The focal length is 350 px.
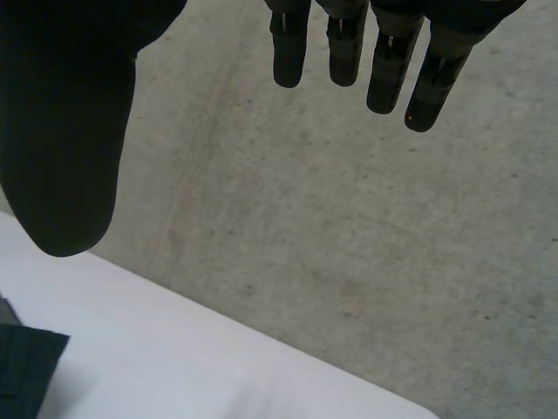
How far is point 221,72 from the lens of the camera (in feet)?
2.24

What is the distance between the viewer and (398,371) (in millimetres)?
665

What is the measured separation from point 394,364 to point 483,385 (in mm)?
163

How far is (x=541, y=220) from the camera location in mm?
599

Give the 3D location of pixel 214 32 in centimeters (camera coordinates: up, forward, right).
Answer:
(34.6, 68.0, -12.3)

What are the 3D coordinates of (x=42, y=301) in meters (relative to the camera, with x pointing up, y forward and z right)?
(-0.147, 0.527, -0.362)

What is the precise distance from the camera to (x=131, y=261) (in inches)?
29.38

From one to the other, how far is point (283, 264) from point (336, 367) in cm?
23.1

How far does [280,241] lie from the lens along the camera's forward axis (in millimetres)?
686

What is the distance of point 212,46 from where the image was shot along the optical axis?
26.88 inches

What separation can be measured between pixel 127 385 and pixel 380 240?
0.47m

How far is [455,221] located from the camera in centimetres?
62.5

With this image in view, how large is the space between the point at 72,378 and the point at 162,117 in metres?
0.49

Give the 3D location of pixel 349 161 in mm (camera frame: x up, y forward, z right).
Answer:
(86, 652, 139)

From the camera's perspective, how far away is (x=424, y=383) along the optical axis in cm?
65.7

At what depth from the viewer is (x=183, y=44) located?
0.69 meters

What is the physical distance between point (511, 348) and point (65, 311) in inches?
30.29

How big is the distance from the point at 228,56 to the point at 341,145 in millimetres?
284
